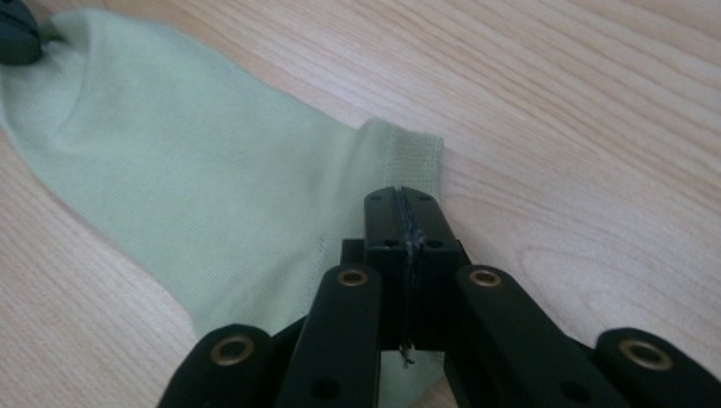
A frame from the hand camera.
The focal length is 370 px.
Between the spot at pixel x=329, y=301 and the spot at pixel x=237, y=152, which is at greater depth? spot at pixel x=237, y=152
Between the spot at pixel x=34, y=238 and the spot at pixel x=269, y=36, which is at greater depth? spot at pixel x=269, y=36
Between the spot at pixel x=227, y=288 and the spot at pixel x=39, y=271, which is at greater depth? spot at pixel x=39, y=271
